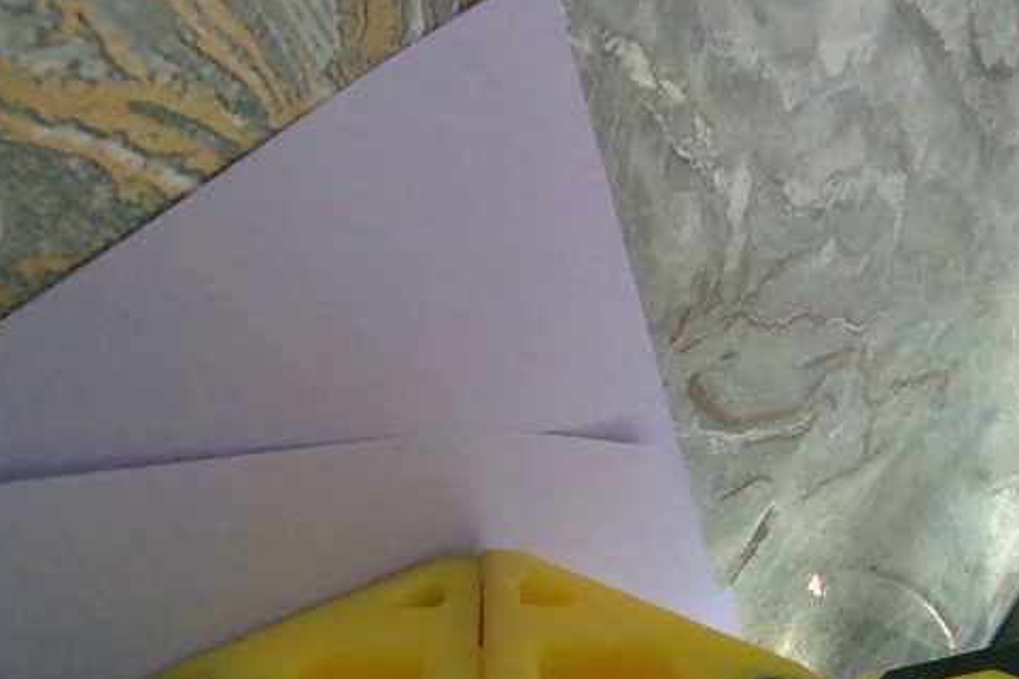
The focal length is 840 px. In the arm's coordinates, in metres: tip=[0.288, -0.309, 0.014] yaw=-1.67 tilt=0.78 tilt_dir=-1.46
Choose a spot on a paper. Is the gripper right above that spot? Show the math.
Paper: at (368, 327)
Going straight down, the gripper lands at: (467, 594)
Offset right in the picture ~ -0.014 m
Offset up in the picture ~ 0.036 m
Picture right, in the arm's axes = (cos(yaw), sin(yaw)) = (cos(-1.67), sin(-1.67)) = (-0.099, -0.995)
Picture up, in the arm's axes = (-sin(yaw), cos(yaw)) = (0.995, -0.099)
Move = offset right * picture right + offset up * picture up = -0.014 * (-0.099, -0.995) + 0.036 * (0.995, -0.099) = (0.037, 0.010) m
Target = tip + move = (0.288, -0.309) + (0.037, 0.010) = (0.325, -0.299) m
Length of the move = sqrt(0.037**2 + 0.010**2) = 0.038 m
Lined up (within 0.02 m)? 0.038 >= 0.02, so no
